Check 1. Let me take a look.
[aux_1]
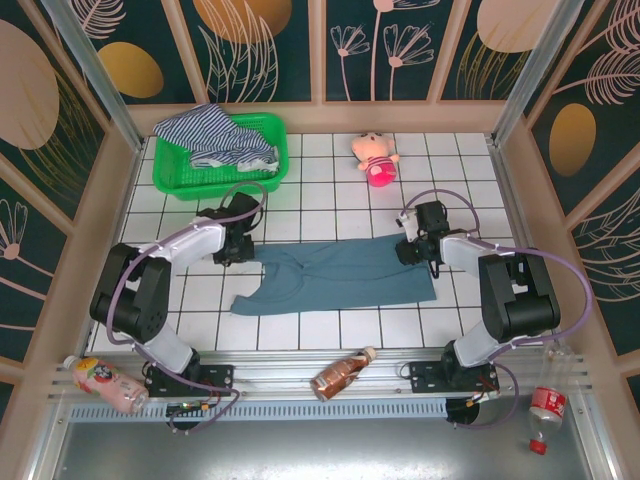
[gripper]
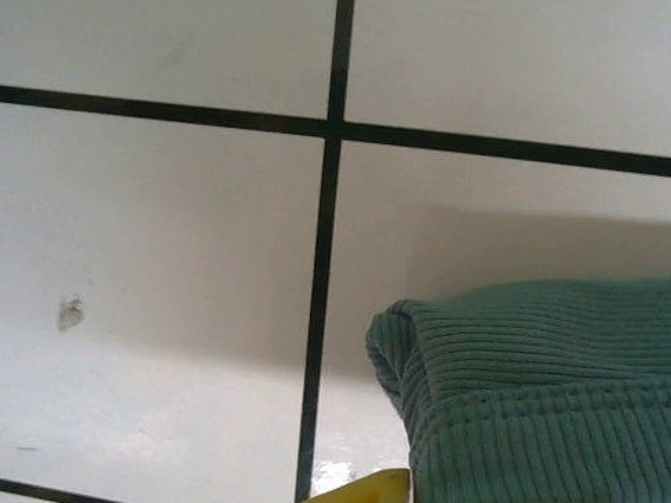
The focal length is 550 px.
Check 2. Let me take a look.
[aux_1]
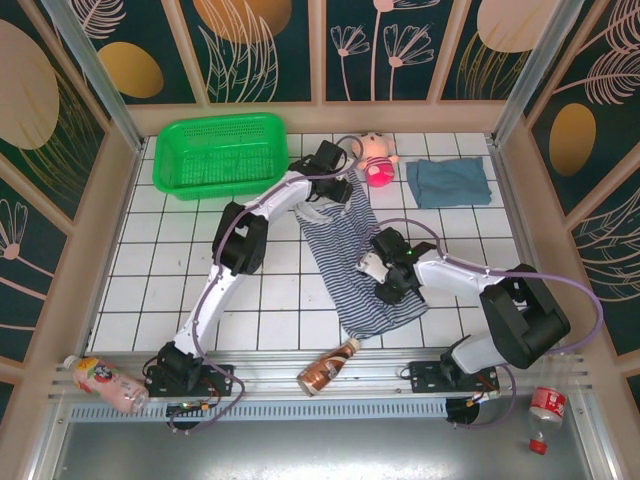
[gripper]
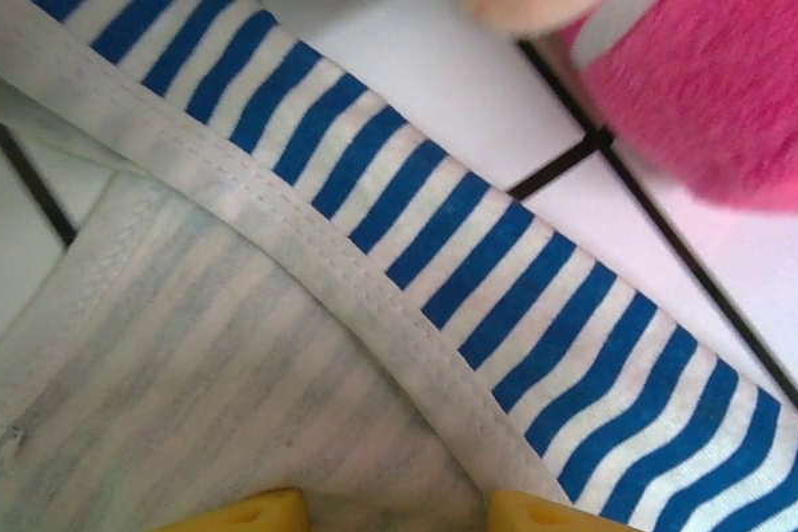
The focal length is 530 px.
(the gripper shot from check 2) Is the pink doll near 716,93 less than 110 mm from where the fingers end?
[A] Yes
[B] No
[A]

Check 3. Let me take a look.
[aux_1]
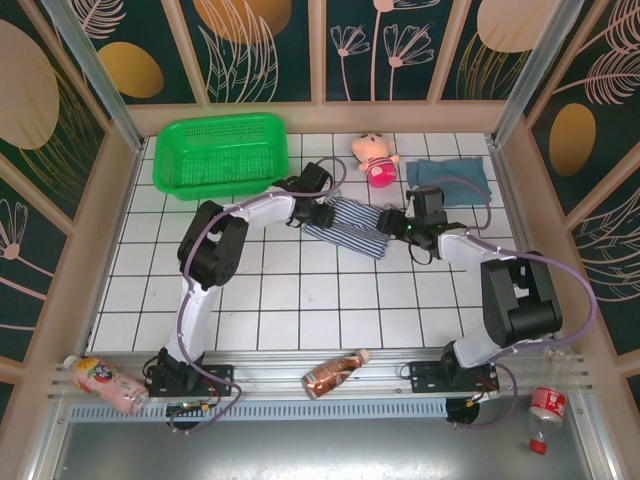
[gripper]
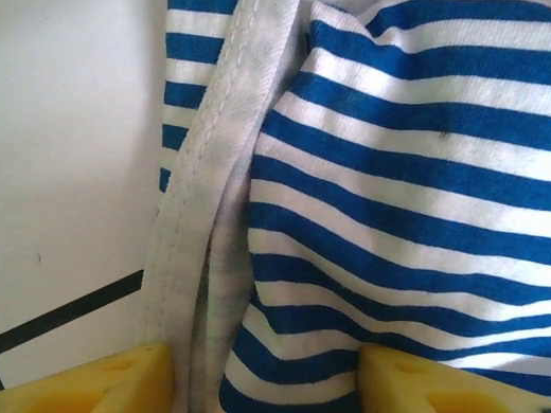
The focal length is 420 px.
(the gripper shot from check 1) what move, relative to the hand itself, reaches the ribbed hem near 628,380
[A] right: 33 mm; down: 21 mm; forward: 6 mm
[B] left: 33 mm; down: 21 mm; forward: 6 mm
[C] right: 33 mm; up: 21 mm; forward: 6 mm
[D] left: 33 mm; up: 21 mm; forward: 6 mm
[C]

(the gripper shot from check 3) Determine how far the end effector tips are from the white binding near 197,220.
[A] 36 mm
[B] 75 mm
[A]

